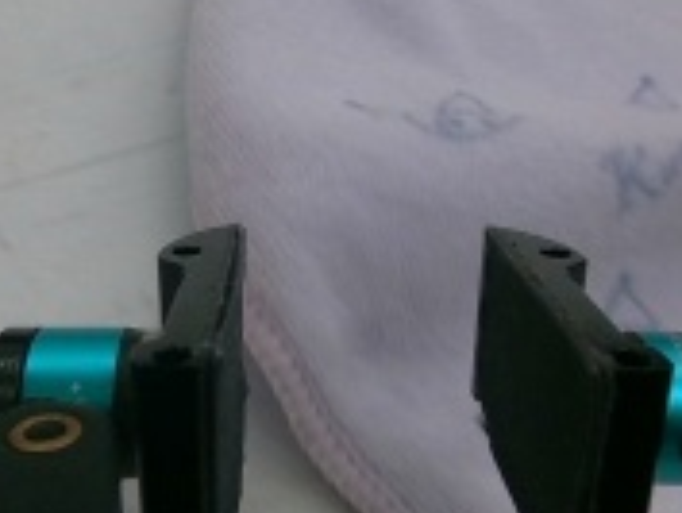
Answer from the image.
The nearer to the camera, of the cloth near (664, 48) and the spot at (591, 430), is the spot at (591, 430).
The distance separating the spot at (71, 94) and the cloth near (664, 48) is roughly 0.13 m.
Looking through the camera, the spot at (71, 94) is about 0.16 m away.
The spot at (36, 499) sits 0.06 m from the camera.
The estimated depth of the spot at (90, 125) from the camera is 0.16 m.
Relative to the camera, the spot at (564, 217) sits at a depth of 0.15 m.
